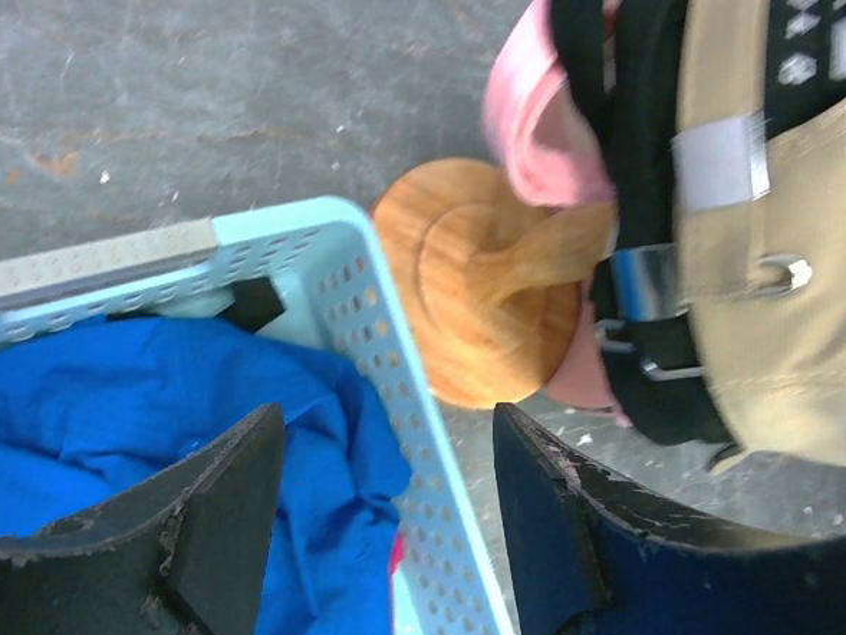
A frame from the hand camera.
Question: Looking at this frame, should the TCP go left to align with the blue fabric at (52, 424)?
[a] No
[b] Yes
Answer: [b] Yes

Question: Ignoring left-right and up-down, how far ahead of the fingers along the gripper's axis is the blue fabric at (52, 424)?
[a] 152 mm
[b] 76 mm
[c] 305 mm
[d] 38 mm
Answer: [d] 38 mm

